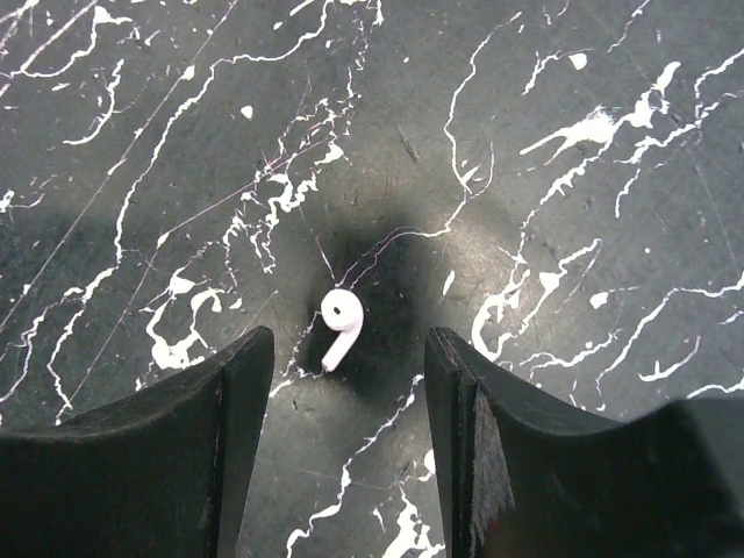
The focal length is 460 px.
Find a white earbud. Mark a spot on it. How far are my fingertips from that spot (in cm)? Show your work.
Where the fingertips would meet: pixel (347, 334), depth ~ 14.9 cm
White earbud: pixel (342, 310), depth ~ 17.4 cm
Ahead = object depth - fingertip depth = 17.4 - 14.9 = 2.5 cm
Right of the fingertips ~ -0.3 cm
Down from the fingertips ~ -0.6 cm
Straight-line distance = sqrt(ahead**2 + right**2 + down**2) = sqrt(2.5**2 + (-0.3)**2 + (-0.6)**2) = 2.6 cm
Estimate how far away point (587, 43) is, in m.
0.17
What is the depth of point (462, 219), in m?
0.18
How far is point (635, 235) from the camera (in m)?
0.17
